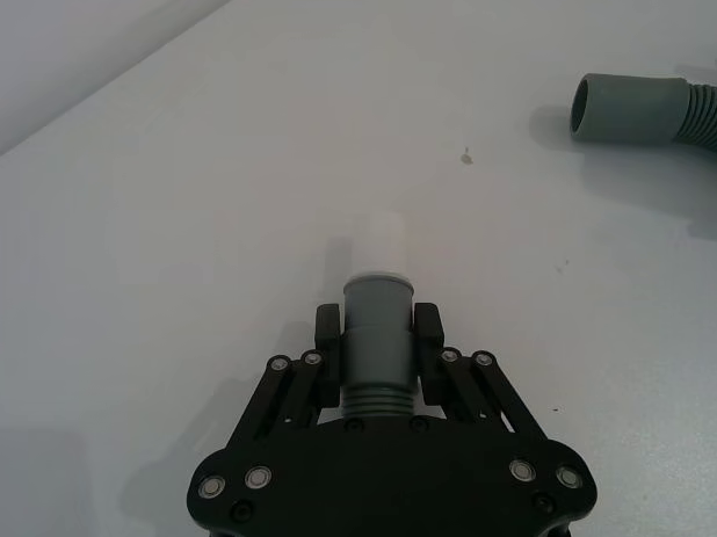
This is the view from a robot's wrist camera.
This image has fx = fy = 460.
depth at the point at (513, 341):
0.17 m
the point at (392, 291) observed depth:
0.16 m
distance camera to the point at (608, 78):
0.20 m
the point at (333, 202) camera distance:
0.22 m
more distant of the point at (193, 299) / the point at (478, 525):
the point at (193, 299)
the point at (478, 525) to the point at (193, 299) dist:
0.15 m
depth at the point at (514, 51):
0.25 m
